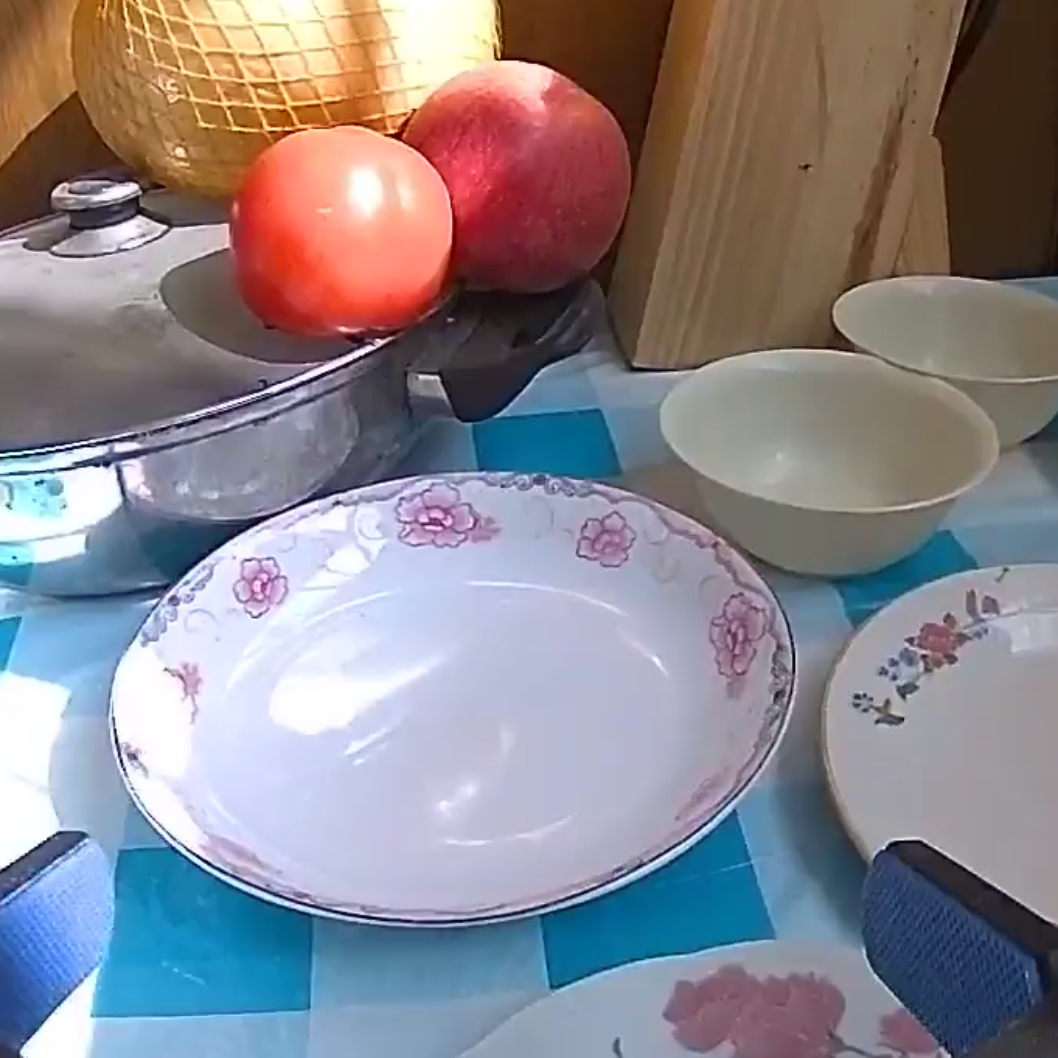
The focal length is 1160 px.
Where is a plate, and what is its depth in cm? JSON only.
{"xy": [445, 693], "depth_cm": 34.1}
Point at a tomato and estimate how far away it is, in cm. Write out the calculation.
Pixel: (341, 216)
Endpoints: (232, 240), (450, 222)
Span in pixels = √((450 − 232)² + (240 − 222)²) = 219 px
True span ≈ 6.6 cm
Distance from the camera = focal length × true span / span in pixels = 1160 × 6.6 / 219 = 35.0 cm
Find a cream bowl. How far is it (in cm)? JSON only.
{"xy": [825, 462], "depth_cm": 42.0}
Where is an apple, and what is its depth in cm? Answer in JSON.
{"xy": [532, 160], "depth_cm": 36.3}
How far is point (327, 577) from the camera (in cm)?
36.8
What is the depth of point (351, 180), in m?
0.321
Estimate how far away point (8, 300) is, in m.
0.375
